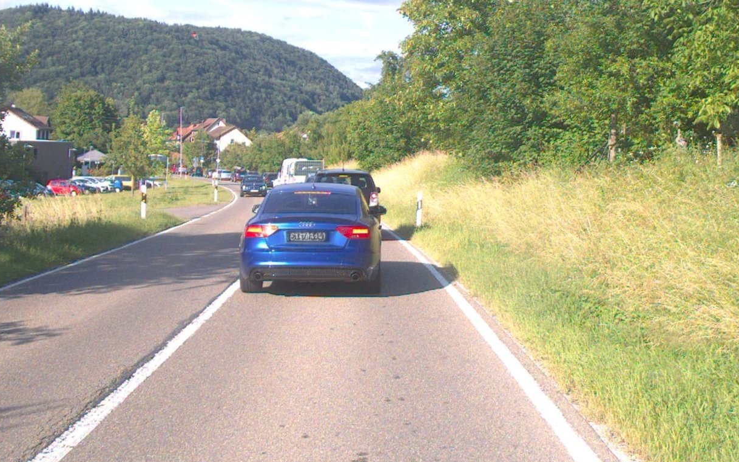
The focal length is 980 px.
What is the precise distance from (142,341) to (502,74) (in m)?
29.2

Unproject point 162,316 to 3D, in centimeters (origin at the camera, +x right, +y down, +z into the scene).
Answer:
(-222, 87, 1080)

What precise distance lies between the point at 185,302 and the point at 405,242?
1114cm

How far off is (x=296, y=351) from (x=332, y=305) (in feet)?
10.0

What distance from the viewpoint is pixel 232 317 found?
10.6 m

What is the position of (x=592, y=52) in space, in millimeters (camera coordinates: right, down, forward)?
(5249, -4004, 22651)

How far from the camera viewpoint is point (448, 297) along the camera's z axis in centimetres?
1257

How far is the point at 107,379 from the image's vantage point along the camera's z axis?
763cm

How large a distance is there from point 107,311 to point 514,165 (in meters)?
25.6

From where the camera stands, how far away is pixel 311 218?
39.1 ft

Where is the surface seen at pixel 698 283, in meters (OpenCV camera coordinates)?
(3.32, 0.51, 9.75)

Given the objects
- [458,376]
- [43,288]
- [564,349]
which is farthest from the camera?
[43,288]

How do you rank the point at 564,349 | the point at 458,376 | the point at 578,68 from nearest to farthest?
the point at 458,376 → the point at 564,349 → the point at 578,68

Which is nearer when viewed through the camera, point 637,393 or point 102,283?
point 637,393

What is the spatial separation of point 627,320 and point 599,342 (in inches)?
57.6

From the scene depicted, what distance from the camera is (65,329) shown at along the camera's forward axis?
9.85 m

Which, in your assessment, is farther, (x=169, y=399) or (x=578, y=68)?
(x=578, y=68)

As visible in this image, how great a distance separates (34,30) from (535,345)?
1191 centimetres

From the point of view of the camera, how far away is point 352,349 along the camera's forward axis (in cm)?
874

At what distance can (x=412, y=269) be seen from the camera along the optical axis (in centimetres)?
1627

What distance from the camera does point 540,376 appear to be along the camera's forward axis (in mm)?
7736

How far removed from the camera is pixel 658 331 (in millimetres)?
8708

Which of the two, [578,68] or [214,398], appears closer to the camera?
[214,398]
